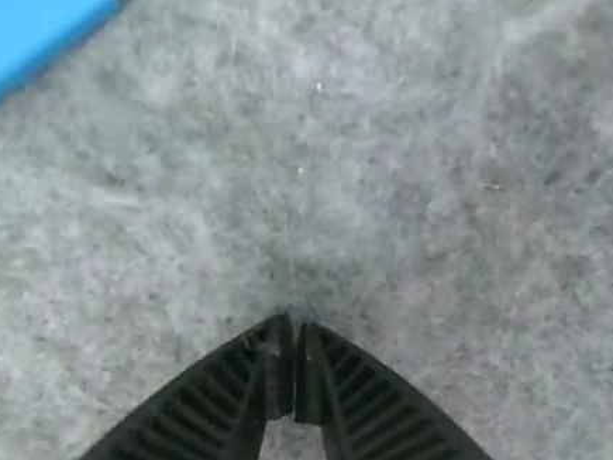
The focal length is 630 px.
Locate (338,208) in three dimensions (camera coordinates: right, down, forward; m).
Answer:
(0.006, -0.004, 0.119)

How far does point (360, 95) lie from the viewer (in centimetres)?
11.6

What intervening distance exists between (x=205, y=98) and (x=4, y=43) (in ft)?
0.10

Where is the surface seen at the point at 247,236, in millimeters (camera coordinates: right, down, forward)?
(-11, 1, 119)

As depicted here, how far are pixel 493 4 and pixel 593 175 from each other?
3.8 cm

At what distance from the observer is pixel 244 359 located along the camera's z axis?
110mm

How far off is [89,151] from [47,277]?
2.4cm

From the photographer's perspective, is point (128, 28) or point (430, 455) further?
point (128, 28)

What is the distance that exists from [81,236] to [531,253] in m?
0.09

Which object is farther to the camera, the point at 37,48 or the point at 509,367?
the point at 509,367

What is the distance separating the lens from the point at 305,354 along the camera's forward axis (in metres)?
0.11

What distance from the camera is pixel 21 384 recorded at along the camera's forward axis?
122 millimetres

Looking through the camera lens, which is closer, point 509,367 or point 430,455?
point 430,455

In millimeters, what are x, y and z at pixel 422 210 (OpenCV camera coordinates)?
(22, -4, 120)

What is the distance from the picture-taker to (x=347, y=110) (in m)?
0.12

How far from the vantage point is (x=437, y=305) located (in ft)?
0.40

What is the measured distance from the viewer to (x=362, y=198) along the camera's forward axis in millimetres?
119

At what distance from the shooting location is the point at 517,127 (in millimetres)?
118

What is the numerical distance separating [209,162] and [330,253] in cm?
2.8

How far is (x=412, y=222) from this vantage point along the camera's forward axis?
0.12 meters
